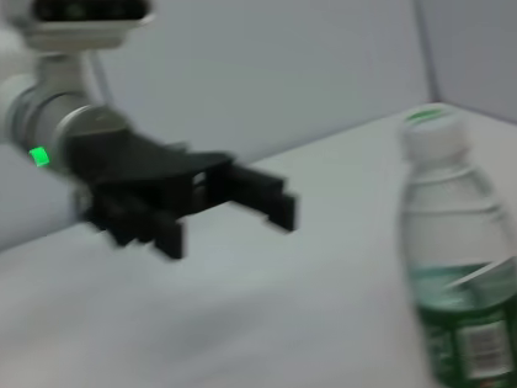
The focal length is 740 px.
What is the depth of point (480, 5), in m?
0.814
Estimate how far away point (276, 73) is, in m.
0.919
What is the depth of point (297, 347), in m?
0.533
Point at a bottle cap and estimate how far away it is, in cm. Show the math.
Location: (435, 128)
Edges: (403, 139), (464, 125)
Size in the image = √((464 - 403)² + (139 - 125)²) = 63 px
Real size ≈ 3.0 cm
Depth = focal length · real size / size in the image = 740 · 3.0 / 63 = 35.2 cm
